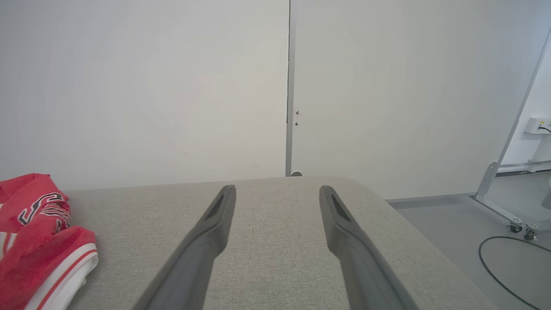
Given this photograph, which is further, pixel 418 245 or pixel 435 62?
pixel 435 62

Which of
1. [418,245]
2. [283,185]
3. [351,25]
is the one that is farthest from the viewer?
[351,25]

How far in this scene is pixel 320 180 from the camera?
1.655 feet

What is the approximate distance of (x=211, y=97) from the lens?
23.06 inches

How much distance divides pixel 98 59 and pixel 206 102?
0.274m

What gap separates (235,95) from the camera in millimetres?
593

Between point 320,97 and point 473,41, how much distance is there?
0.531 m

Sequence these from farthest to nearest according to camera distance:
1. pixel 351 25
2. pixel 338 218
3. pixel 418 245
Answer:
pixel 351 25
pixel 418 245
pixel 338 218

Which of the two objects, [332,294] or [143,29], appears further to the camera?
[143,29]

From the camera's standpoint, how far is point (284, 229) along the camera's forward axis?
1.065 ft

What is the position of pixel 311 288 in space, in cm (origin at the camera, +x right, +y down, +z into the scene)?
(4.0, 13.2, 23.8)

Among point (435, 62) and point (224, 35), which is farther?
point (435, 62)

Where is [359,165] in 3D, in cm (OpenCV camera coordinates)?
(31.1, -2.1, 79.4)

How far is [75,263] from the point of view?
0.215 m

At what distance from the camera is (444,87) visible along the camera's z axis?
27.71 inches

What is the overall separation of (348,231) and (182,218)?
12.54 inches

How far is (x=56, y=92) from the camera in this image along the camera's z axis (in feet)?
1.695

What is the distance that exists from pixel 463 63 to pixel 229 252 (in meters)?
0.917

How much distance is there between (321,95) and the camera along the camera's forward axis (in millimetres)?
667

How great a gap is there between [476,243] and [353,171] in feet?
1.691

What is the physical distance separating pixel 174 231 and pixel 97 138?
472 mm

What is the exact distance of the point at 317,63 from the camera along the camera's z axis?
0.623 metres

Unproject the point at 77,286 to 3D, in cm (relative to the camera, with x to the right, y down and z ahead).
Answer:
(-20.6, 12.0, 20.9)
